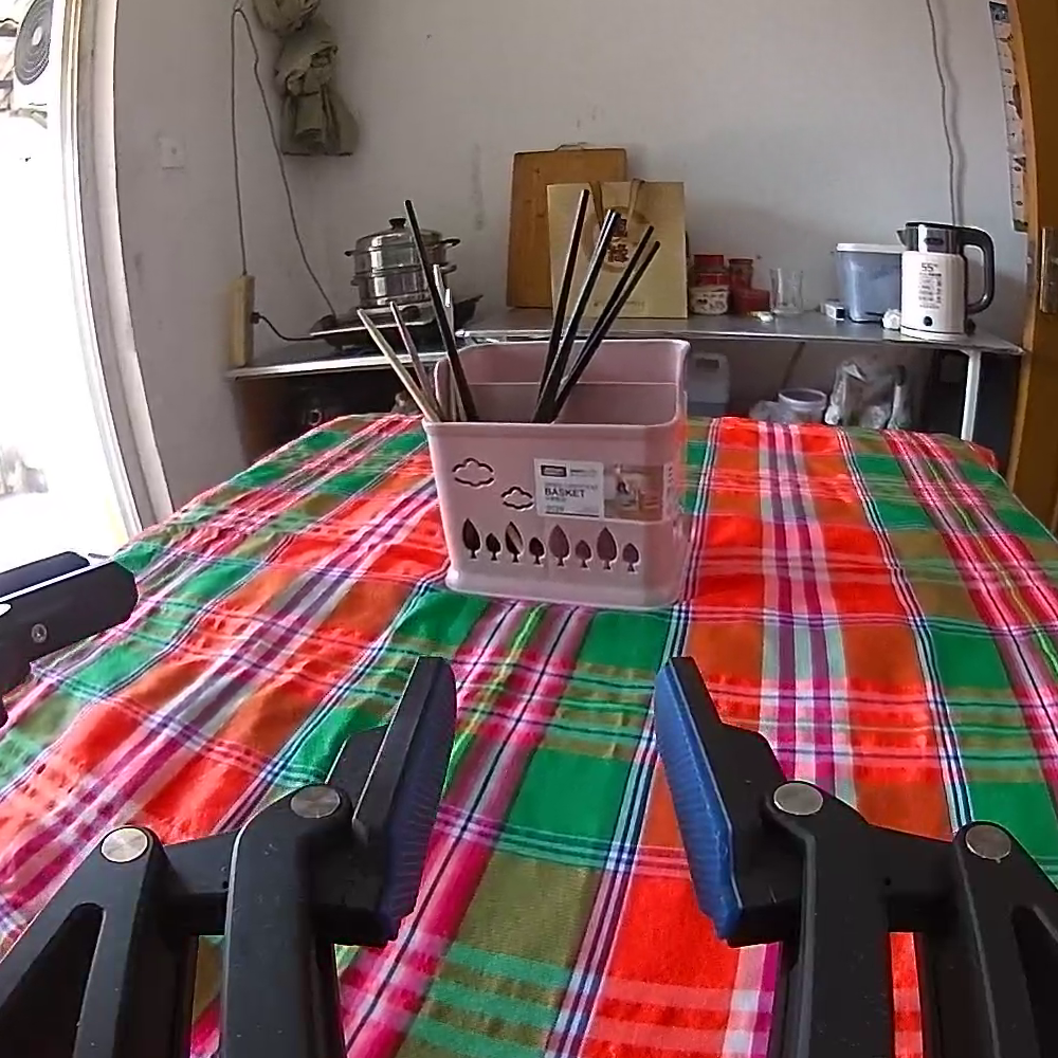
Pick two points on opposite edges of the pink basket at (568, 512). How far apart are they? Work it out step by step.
True span ≈ 14.5 cm
Edges: (434, 475), (684, 473)
Apparent span = √((684 - 434)² + (475 - 473)²) = 250 px
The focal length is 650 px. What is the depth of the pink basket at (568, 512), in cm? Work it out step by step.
Distance = focal length × true span / apparent span = 650 × 14.5 / 250 = 37.7 cm
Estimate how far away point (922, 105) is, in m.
1.253
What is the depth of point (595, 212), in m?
1.346
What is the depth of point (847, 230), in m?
1.454
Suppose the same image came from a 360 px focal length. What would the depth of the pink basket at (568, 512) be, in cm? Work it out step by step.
Distance = focal length × true span / apparent span = 360 × 14.5 / 250 = 20.9 cm
